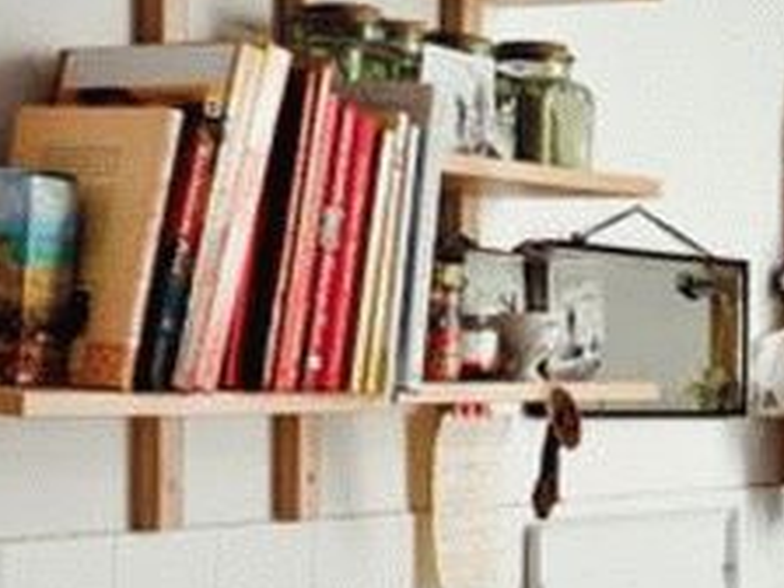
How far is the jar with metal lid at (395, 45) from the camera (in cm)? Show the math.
Edges: (365, 50), (423, 49)
Physical span: about 6.3 cm
Apparent span = sqrt((423 - 365)^2 + (50 - 49)^2) = 58 px
Focal length: about 2360 px
Distance from the camera = focal length * physical span / apparent span = 2360 * 6.3 / 58 = 256.3 cm
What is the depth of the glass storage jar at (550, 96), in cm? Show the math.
Edges: (544, 40), (544, 165)
Physical span: about 14.9 cm
Apparent span = 165 - 40 = 125 px
Distance from the camera = focal length * physical span / apparent span = 2360 * 14.9 / 125 = 281.3 cm
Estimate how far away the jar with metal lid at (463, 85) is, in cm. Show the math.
Edges: (442, 30), (485, 157)
Physical span: about 15.2 cm
Apparent span = sqrt((485 - 442)^2 + (157 - 30)^2) = 134 px
Distance from the camera = focal length * physical span / apparent span = 2360 * 15.2 / 134 = 267.7 cm
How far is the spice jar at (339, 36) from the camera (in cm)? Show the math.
Edges: (285, 29), (380, 29)
Physical span: about 10.1 cm
Apparent span = 380 - 285 = 95 px
Distance from the camera = focal length * physical span / apparent span = 2360 * 10.1 / 95 = 250.9 cm
